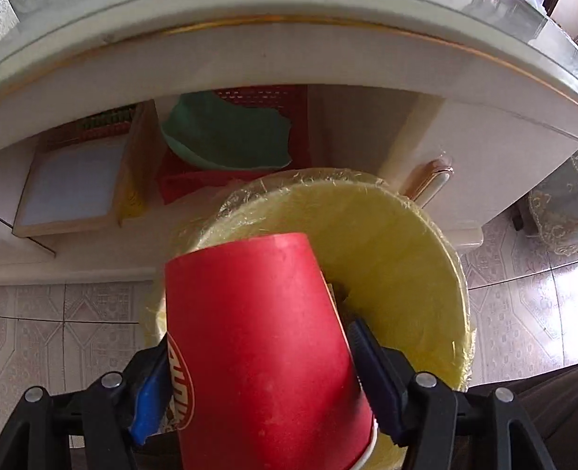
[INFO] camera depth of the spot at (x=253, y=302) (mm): 76
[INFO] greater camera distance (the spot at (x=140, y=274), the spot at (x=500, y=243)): spot at (x=500, y=243)
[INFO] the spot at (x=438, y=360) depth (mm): 211
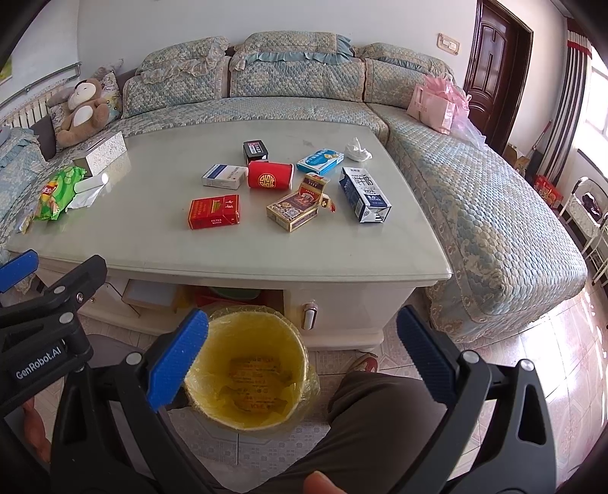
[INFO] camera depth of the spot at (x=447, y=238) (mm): 623
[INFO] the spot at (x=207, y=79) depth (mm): 1222
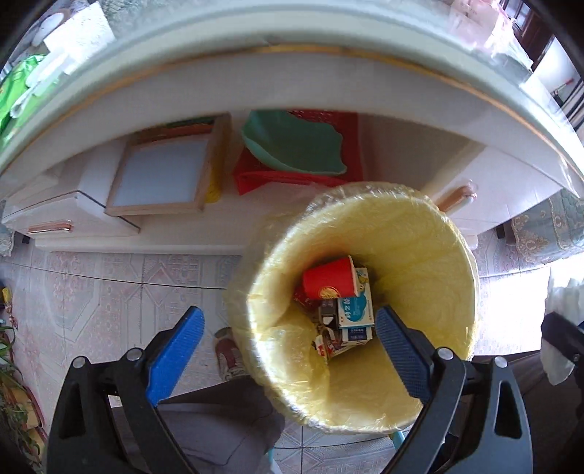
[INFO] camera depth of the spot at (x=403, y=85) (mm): 64
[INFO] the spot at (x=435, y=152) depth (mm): 196
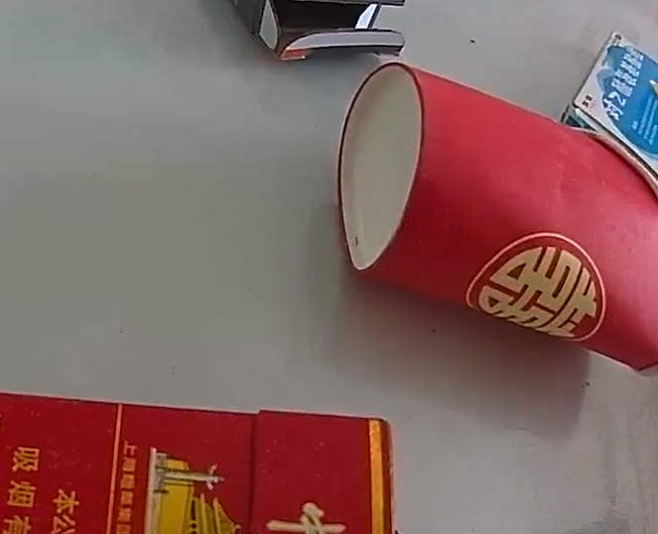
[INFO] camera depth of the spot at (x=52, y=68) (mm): 184
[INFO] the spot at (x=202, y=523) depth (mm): 93
